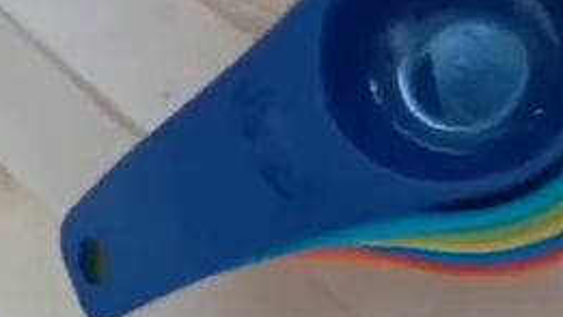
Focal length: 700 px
Operator: For the point at (44, 298) and the point at (393, 292), whose distance to the camera is larger?
Robot: The point at (44, 298).
Operator: What's the range from the camera to the point at (48, 264) in centimetres?
Robot: Approx. 23.5 centimetres.
Operator: how far apart the point at (108, 139) and the point at (48, 264)
Give it in centimetres.
Robot: Approx. 4.8 centimetres.
